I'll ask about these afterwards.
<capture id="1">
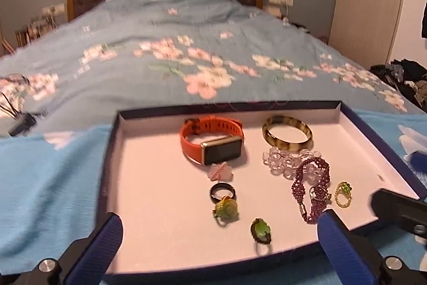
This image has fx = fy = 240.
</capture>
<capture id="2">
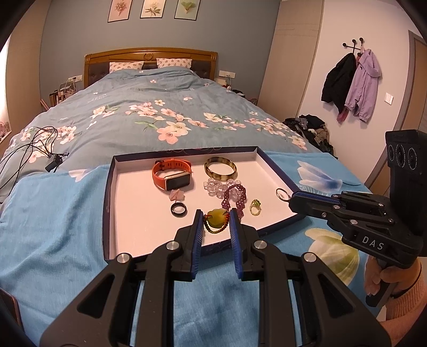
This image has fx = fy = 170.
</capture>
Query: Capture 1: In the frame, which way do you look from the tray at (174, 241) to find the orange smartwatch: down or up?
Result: up
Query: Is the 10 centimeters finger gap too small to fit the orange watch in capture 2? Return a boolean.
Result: False
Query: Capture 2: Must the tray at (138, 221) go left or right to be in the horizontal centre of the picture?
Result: right
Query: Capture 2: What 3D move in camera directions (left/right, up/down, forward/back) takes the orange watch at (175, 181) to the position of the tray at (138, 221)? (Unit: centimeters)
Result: left: 4.2 / down: 5.1 / back: 4.8
